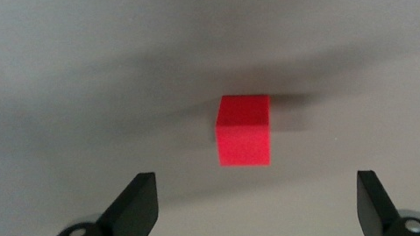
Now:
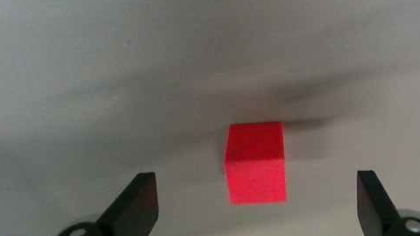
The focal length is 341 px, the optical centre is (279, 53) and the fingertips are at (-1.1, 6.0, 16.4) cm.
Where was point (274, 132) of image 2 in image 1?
[263, 104]
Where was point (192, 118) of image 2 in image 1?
[187, 89]
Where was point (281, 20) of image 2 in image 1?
[272, 3]
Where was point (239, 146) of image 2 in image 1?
[229, 116]
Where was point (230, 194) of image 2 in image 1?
[220, 157]
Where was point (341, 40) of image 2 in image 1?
[328, 23]
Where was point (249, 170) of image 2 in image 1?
[238, 136]
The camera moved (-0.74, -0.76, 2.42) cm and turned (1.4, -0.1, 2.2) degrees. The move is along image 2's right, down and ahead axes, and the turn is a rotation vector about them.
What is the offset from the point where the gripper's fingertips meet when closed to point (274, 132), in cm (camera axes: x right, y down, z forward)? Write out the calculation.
In image 1: (263, 104)
Lens distortion: small
Without the rotation = (263, 104) rotated by (-1.4, 0.1, -2.2) degrees = (266, 113)
Disparity in y = 113 - 132 = -19 px
Pixels from centre = 113 - 53 = 60 px
Depth = (focal length · move down - pixels from centre · move ahead) / disparity = (341 · (-0.76) - 60 · 2.42) / (-19) = (-259.16 - 145.2) / (-19) = -404.36 / (-19) = 21.3 cm
Right of the camera = (x - centre x) · depth / focal length = (274 - 279) · 21.3 / 341 = -0.3 cm
Down from the camera = (y - centre y) · depth / focal length = (132 - 53) · 21.3 / 341 = 4.9 cm
Offset = (right, down, depth) - fingertips = (-0.3, 4.9, 21.3) - (-1.1, 6.0, 16.4) = (0.8, -1.1, 4.9) cm
Would closing now pinch that exact spot? no
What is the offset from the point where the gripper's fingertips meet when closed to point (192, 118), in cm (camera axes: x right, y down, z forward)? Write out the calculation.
In image 1: (187, 89)
Lens distortion: small
Without the rotation = (187, 89) rotated by (-1.4, 0.1, -2.2) degrees = (189, 101)
Disparity in y = 101 - 118 = -17 px
Pixels from centre = 101 - 53 = 48 px
Depth = (focal length · move down - pixels from centre · move ahead) / disparity = (341 · (-0.76) - 48 · 2.42) / (-17) = (-259.16 - 116.16) / (-17) = -375.32 / (-17) = 22.1 cm
Right of the camera = (x - centre x) · depth / focal length = (192 - 279) · 22.1 / 341 = -5.6 cm
Down from the camera = (y - centre y) · depth / focal length = (118 - 53) · 22.1 / 341 = 4.2 cm
Offset = (right, down, depth) - fingertips = (-5.6, 4.2, 22.1) - (-1.1, 6.0, 16.4) = (-4.5, -1.8, 5.7) cm
Would closing now pinch that exact spot? no
